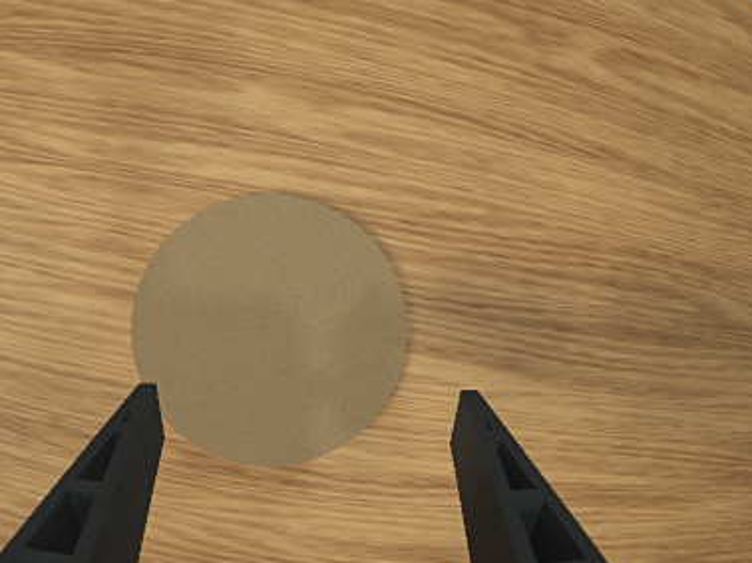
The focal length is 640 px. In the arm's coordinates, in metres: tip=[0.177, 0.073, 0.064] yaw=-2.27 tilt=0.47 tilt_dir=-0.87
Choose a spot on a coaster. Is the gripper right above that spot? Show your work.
Coaster: at (269, 329)
Where the gripper would land: (287, 351)
Gap right in the image ≈ -0.007 m
Gap up in the image ≈ 0.008 m
Image right, in the arm's axes = (cos(yaw), sin(yaw)) = (cos(-2.27), sin(-2.27)) = (-0.644, -0.765)
Image up, in the arm's axes = (-sin(yaw), cos(yaw)) = (0.765, -0.644)
Move = gap right · image right + gap up · image up = -0.007 · (-0.644, -0.765) + 0.008 · (0.765, -0.644) = (0.011, 0.000) m
Goal = tip + move = (0.177, 0.073) + (0.011, 0.000) = (0.188, 0.073) m
Length of the move = √(0.011² + 0.000²) = 0.011 m
Lined up (within 0.02 m)? 0.011 < 0.02, so yes
